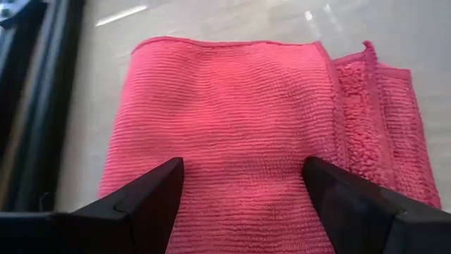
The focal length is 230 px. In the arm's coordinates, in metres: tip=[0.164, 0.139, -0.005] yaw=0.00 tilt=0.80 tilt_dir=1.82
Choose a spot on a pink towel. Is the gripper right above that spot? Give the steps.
Pink towel: at (242, 106)
Spot straight below the gripper: (248, 169)
Offset right in the image ≈ -0.001 m
Offset up in the image ≈ 0.032 m
Image right, in the arm's axes = (cos(yaw), sin(yaw)) = (cos(0.00), sin(0.00)) = (1.000, 0.000)
Image up, in the arm's axes = (-sin(yaw), cos(yaw)) = (0.000, 1.000)
Move = offset right * image right + offset up * image up = -0.001 * (1.000, 0.000) + 0.032 * (0.000, 1.000) = (-0.001, 0.032) m
Goal = tip + move = (0.164, 0.139) + (-0.001, 0.032) = (0.163, 0.171) m
Distance to move = sqrt((-0.001)^2 + 0.032^2) = 0.032 m
Lined up (within 0.02 m)? 0.032 >= 0.02, so no
